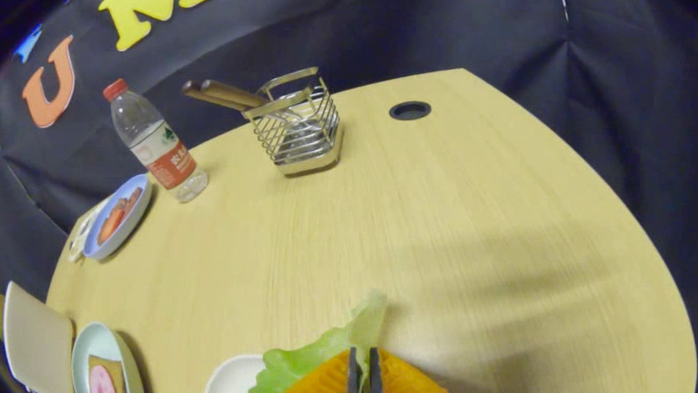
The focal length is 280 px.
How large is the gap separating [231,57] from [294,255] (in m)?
0.56

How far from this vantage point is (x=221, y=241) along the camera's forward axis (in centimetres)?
27.9

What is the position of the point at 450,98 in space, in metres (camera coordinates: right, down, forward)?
(0.144, -0.172, 0.373)

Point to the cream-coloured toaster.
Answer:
[38, 344]

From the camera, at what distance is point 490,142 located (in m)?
0.28

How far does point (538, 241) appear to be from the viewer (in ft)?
0.56

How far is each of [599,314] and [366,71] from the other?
2.124ft

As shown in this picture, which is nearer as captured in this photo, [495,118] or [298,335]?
[298,335]

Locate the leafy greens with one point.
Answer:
(317, 348)

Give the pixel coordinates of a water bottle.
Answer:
(156, 140)

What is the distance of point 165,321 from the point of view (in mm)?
213

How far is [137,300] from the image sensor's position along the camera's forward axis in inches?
9.82

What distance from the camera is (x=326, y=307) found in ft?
0.60

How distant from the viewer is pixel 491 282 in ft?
0.53

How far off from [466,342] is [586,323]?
8.6 cm

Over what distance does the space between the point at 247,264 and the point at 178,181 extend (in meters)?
0.21

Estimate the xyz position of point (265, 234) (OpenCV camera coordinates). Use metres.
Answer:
(-0.083, 0.041, 0.265)

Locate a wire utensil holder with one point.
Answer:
(299,125)

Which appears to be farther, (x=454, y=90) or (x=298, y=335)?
(x=454, y=90)

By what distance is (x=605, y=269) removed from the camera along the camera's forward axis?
131mm

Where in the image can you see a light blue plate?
(86, 365)

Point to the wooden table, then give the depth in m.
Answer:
(413, 243), 0.206 m

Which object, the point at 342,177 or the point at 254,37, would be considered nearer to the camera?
the point at 342,177
